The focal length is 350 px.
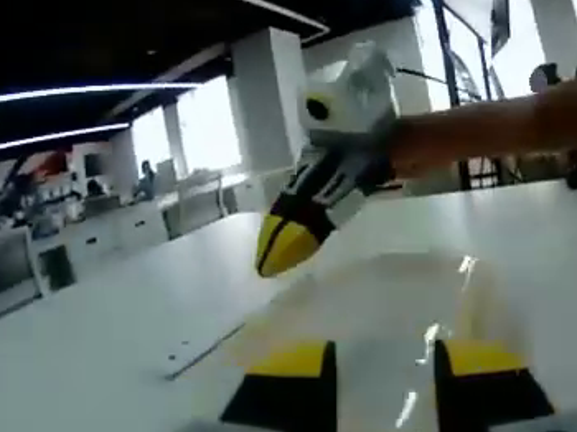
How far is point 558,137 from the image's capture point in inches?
9.68

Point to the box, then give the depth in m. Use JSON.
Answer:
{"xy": [376, 305], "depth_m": 0.378}

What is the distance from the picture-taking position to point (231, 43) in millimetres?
4741

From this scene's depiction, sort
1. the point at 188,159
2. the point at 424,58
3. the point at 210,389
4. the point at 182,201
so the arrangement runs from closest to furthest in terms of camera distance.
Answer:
the point at 210,389 → the point at 182,201 → the point at 424,58 → the point at 188,159

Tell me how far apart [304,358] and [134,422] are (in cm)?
25.8

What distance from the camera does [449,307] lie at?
1.067 ft

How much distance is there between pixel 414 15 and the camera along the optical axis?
4.315m

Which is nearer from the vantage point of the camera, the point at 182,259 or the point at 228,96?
the point at 182,259

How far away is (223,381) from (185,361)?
6.5 centimetres

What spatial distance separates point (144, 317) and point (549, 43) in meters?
5.325

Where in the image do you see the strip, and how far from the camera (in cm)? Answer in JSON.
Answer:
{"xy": [203, 350], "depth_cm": 37.0}

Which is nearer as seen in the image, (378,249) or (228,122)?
(378,249)

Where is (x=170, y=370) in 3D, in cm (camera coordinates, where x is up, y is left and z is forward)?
(-16.5, 13.6, 33.7)

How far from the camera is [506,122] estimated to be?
0.259 m

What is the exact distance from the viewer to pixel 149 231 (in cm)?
238.8

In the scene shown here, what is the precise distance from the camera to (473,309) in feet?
0.996

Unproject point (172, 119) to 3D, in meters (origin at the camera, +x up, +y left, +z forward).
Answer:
(1.779, 2.358, 6.385)

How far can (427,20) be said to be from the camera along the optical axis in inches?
166.93

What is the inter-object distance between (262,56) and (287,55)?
0.390m
